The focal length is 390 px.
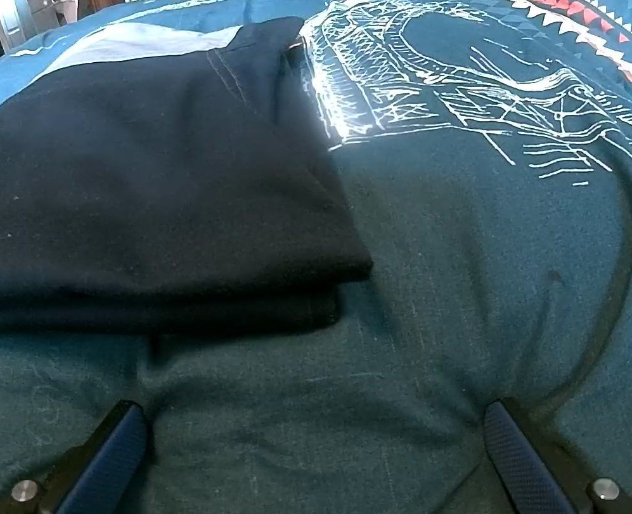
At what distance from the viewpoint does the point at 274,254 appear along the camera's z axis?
0.097 m

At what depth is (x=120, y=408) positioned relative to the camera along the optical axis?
0.085m

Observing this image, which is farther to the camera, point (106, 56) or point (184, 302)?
point (106, 56)

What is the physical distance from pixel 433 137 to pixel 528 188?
4.7 cm

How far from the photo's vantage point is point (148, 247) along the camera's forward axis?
0.327 feet

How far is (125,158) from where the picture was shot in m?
0.132

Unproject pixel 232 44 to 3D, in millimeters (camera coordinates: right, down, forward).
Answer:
(-57, -149, 240)

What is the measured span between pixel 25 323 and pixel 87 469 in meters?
0.056

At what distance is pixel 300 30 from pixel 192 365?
27.8 centimetres

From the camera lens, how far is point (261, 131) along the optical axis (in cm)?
14.2

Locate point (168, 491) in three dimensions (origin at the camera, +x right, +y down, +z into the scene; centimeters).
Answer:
(-3.6, 5.5, 7.6)

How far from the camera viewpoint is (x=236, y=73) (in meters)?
0.193

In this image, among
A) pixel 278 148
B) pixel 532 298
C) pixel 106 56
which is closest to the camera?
pixel 532 298

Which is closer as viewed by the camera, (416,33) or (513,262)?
(513,262)

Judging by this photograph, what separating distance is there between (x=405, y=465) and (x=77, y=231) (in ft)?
0.368

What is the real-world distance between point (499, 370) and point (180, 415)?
81 mm

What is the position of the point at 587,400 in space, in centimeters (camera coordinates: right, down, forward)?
(6.5, 3.1, 7.1)

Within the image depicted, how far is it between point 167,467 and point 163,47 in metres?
0.285

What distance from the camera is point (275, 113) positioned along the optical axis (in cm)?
16.8

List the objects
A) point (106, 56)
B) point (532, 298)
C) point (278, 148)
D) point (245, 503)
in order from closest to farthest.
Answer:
1. point (245, 503)
2. point (532, 298)
3. point (278, 148)
4. point (106, 56)

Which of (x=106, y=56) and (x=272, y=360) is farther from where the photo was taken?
(x=106, y=56)

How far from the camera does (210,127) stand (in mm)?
147

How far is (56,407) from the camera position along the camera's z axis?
0.085 meters
